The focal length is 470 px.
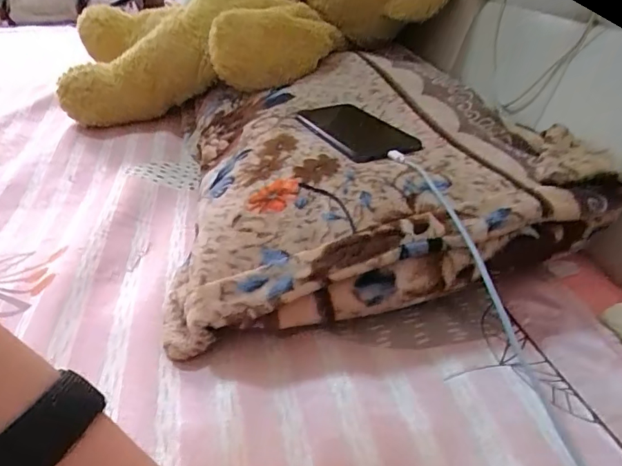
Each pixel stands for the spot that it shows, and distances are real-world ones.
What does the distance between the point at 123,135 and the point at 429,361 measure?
58.5 centimetres

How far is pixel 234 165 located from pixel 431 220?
0.745 feet

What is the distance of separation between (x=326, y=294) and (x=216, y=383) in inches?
3.91

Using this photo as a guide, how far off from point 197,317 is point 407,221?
0.17m

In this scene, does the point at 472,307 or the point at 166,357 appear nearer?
the point at 166,357

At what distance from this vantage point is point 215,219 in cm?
40.3

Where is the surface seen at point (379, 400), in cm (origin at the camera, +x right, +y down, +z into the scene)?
(4.5, 11.1, 30.9)

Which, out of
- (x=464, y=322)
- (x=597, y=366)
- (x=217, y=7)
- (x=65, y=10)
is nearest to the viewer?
(x=597, y=366)

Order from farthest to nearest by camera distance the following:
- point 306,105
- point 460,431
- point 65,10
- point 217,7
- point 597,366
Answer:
point 65,10 > point 217,7 > point 306,105 > point 597,366 > point 460,431

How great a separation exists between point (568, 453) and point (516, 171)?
23.1cm

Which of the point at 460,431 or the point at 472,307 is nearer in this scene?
the point at 460,431

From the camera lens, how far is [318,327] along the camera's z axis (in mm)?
358

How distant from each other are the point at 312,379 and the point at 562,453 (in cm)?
15.7

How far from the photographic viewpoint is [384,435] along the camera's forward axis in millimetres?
291

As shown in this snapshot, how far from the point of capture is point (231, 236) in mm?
370

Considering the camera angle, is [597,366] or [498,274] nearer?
[597,366]

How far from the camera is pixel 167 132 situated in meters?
0.71

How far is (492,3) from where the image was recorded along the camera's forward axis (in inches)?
26.76

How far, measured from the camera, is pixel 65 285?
1.316 feet

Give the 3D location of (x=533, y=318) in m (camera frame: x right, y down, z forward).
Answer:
(0.176, 0.068, 0.370)

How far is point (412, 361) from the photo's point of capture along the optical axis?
333 millimetres

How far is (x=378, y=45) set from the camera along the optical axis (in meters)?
0.80

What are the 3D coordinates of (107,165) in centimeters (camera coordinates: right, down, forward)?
(-27.5, -9.1, 63.4)
